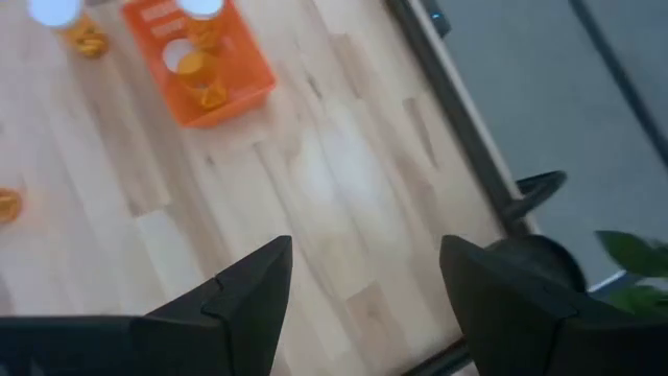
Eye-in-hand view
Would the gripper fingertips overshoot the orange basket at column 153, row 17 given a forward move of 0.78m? yes
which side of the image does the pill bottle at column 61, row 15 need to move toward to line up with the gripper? right
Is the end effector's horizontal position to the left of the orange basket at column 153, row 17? no
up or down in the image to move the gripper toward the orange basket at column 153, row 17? up
